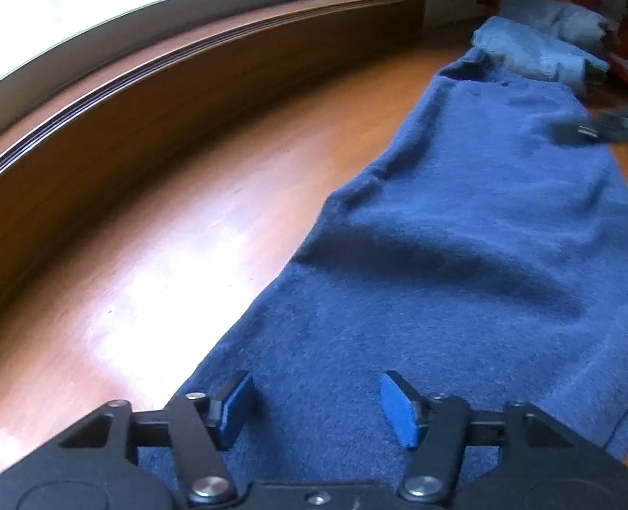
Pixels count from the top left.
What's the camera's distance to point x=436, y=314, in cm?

approximately 16.9cm

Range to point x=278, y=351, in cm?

approximately 16.6cm

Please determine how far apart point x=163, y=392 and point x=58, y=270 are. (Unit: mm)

approximately 150mm

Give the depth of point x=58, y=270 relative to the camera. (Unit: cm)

approximately 22.8cm

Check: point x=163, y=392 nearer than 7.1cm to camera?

no

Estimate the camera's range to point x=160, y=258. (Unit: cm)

approximately 22.9cm

